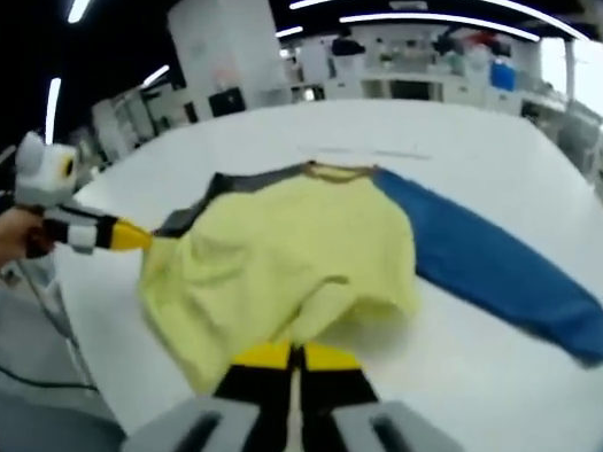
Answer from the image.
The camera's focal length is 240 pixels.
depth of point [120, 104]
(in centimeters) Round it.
379 centimeters
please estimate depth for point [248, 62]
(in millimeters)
2224 millimeters
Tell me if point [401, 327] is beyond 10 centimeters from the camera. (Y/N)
Y
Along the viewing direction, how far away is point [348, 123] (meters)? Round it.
0.66 meters
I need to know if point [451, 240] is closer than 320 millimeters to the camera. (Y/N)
Y
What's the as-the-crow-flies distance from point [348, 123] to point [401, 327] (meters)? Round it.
0.62 meters
